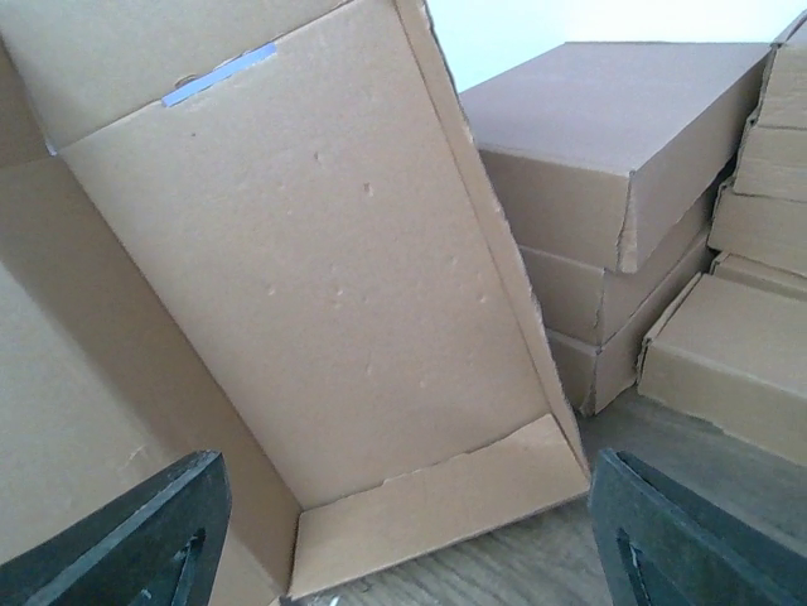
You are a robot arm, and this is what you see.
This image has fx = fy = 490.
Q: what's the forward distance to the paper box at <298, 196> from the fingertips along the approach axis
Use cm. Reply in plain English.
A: The paper box at <298, 196> lies ahead of the gripper tips, along the gripper axis, by 17.2 cm.
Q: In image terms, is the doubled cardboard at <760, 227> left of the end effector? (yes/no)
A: No
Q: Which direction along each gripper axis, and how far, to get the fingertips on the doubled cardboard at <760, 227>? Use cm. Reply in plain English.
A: The TCP reaches the doubled cardboard at <760, 227> after a tool-frame translation of 26.6 cm to the right, 3.3 cm down and 28.9 cm forward.
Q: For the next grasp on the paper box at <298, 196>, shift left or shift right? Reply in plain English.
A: Compared with the jaws, the paper box at <298, 196> is off to the left.
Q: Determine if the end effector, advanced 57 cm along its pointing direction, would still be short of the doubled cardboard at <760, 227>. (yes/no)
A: No
